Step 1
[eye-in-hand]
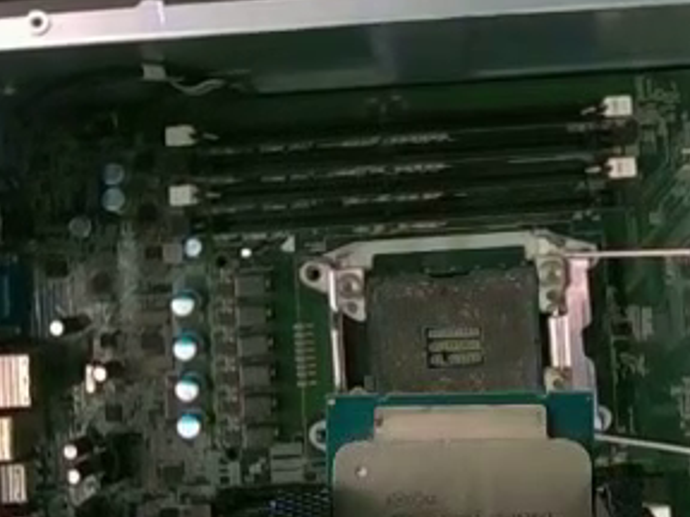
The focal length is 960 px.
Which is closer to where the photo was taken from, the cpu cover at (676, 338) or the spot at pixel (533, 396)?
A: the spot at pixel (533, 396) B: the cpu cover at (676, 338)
A: the spot at pixel (533, 396)
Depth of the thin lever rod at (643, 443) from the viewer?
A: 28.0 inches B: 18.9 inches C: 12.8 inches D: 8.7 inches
C: 12.8 inches
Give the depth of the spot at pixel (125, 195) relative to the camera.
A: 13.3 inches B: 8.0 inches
A: 13.3 inches
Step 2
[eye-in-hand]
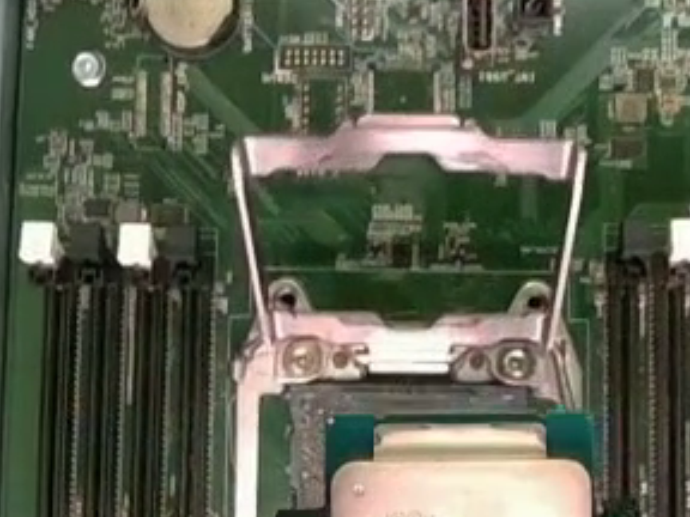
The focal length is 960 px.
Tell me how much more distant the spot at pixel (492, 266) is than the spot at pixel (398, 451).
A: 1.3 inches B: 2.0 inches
B: 2.0 inches
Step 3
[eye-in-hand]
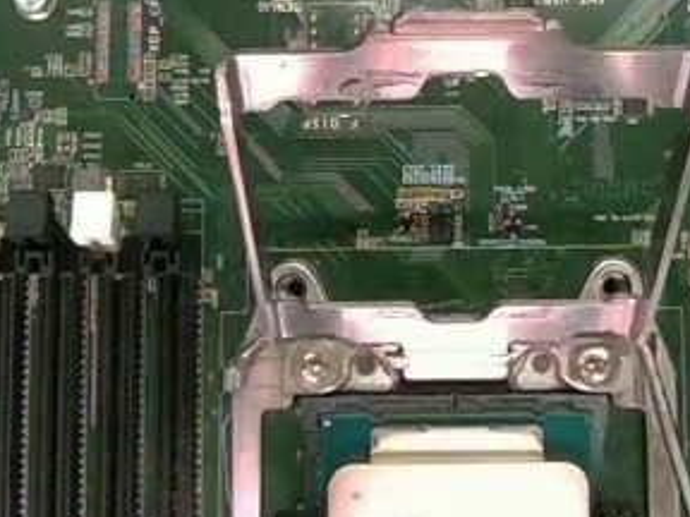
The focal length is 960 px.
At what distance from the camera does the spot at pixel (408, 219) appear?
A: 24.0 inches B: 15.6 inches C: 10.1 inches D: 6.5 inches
D: 6.5 inches
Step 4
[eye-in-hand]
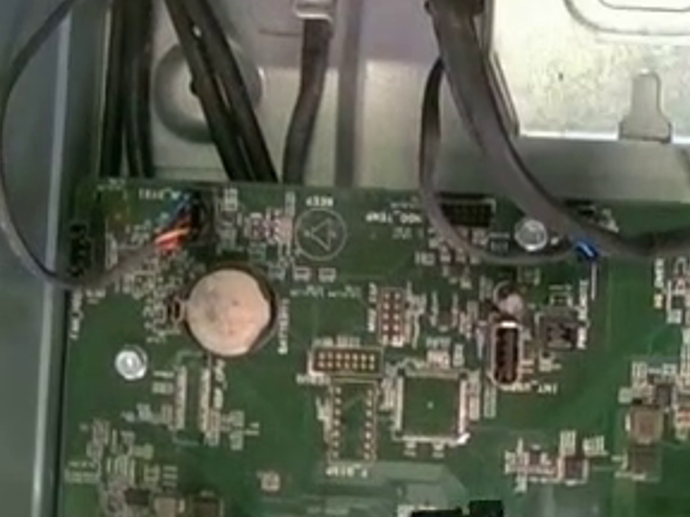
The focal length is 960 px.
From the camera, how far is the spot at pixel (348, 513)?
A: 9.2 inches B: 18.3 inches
A: 9.2 inches
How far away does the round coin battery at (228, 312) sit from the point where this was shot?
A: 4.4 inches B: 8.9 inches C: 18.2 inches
B: 8.9 inches
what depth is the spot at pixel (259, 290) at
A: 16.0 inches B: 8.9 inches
B: 8.9 inches
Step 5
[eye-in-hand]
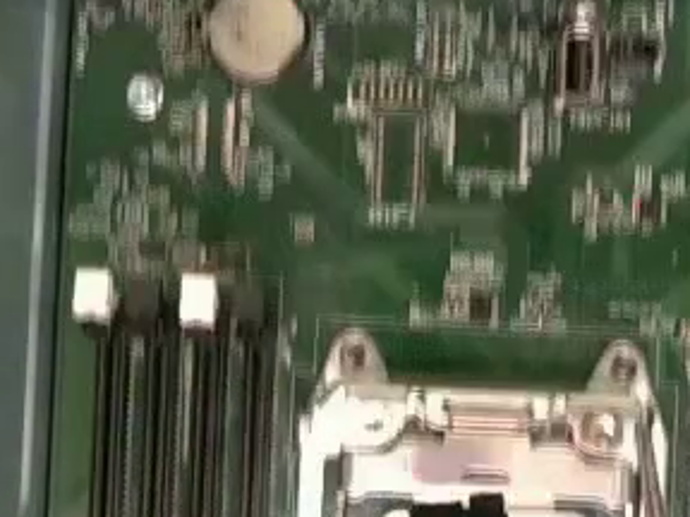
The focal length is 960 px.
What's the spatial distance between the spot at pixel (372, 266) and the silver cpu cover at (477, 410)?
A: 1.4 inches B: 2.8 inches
A: 1.4 inches
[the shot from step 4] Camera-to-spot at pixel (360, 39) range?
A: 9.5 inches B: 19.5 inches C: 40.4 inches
A: 9.5 inches
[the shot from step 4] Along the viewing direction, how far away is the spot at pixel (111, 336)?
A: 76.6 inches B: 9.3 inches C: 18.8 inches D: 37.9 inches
B: 9.3 inches
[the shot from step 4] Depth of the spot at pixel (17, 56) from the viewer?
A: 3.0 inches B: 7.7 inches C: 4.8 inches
B: 7.7 inches
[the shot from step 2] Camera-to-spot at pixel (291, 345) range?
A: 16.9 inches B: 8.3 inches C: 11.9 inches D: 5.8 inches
B: 8.3 inches
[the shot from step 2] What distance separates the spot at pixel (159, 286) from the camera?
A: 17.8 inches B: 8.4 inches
B: 8.4 inches
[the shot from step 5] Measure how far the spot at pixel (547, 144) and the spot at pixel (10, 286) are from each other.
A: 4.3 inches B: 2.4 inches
A: 4.3 inches
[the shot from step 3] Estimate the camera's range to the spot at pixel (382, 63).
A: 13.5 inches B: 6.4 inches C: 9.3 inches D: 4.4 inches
D: 4.4 inches
